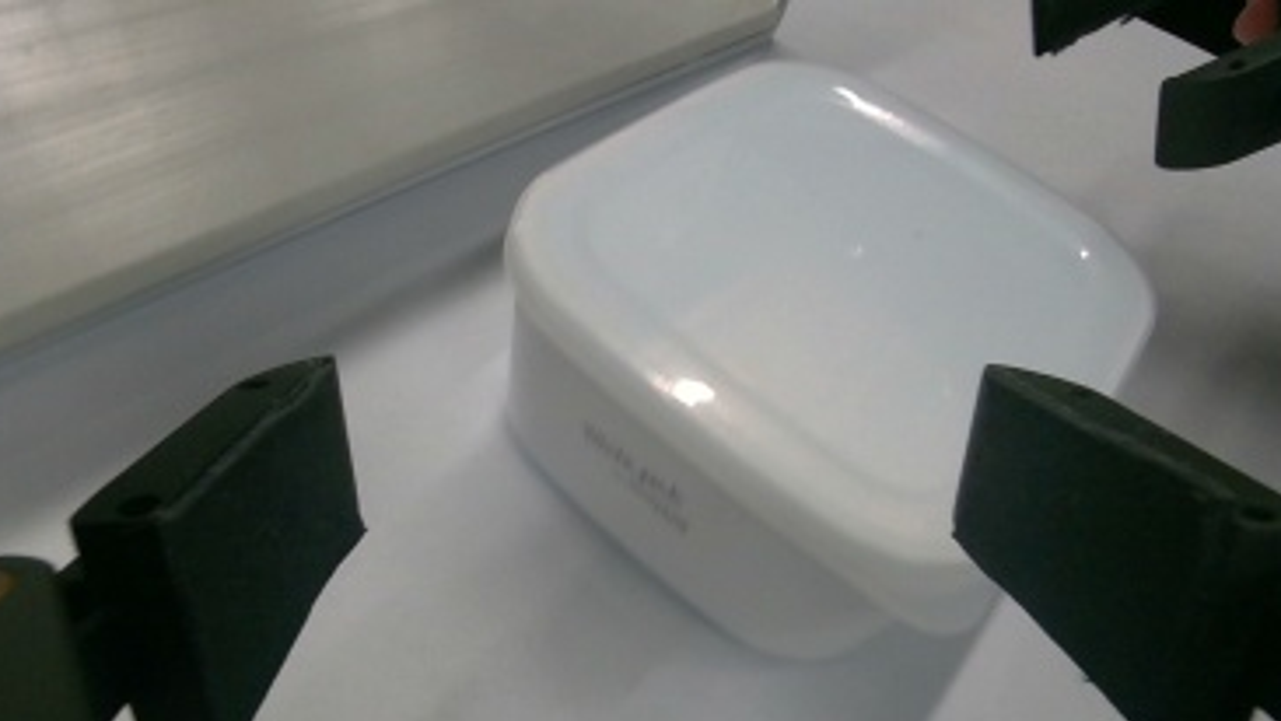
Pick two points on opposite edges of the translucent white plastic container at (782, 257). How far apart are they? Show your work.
Real span ~ 12.7 cm
Opposite edges: (655, 573), (923, 117)
Span in the image = sqrt((923 - 655)**2 + (573 - 117)**2) = 529 px
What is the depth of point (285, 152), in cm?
21.6
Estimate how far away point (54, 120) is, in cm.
20.8
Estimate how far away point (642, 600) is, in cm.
17.4
